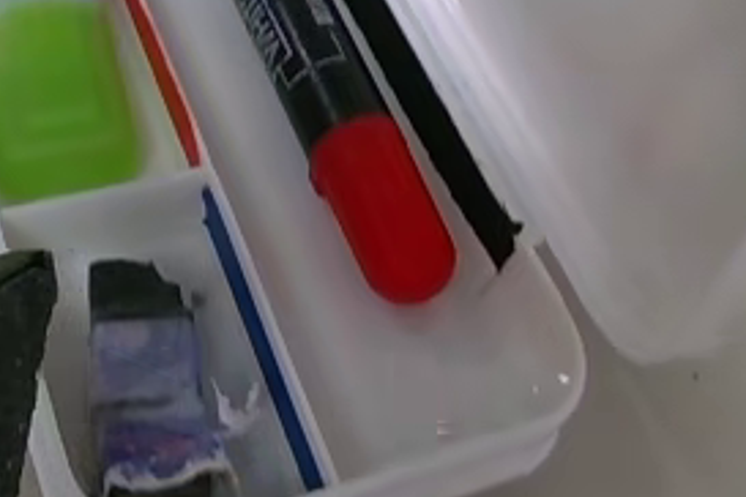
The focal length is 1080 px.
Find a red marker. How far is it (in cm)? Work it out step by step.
Position in the image: (370, 184)
Edge pixels: (270, 79), (351, 38)
Span in pixels = sqrt((351 - 270)^2 + (79 - 38)^2) = 91 px
Real span ≈ 1.7 cm
Distance from the camera = focal length * real span / span in pixels = 1080 * 1.7 / 91 = 20.2 cm
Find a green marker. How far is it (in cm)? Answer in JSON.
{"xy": [50, 88], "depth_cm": 19.4}
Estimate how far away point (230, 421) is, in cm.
17.7
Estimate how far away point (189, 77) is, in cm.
21.9
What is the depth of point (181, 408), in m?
0.163
